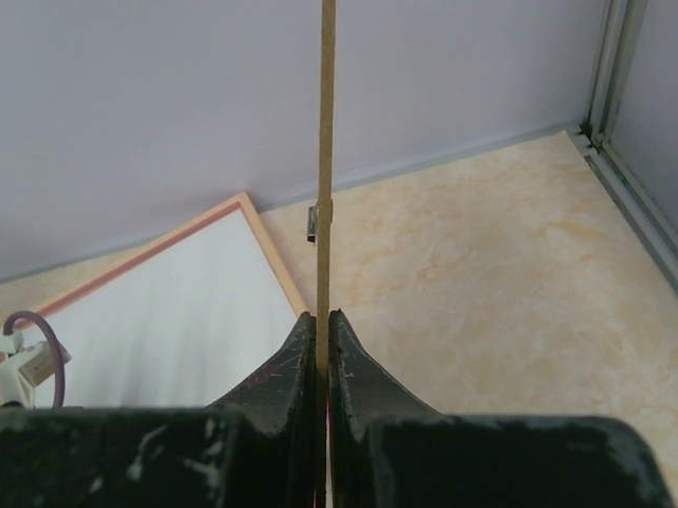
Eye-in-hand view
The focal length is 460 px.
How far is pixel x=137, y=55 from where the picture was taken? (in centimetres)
52.8 centimetres

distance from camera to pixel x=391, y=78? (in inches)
23.0 inches

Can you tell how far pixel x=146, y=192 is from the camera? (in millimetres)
683 millimetres

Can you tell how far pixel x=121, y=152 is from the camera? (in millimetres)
627 millimetres

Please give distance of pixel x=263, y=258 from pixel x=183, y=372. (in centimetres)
17.9 centimetres

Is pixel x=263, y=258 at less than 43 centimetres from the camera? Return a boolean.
false

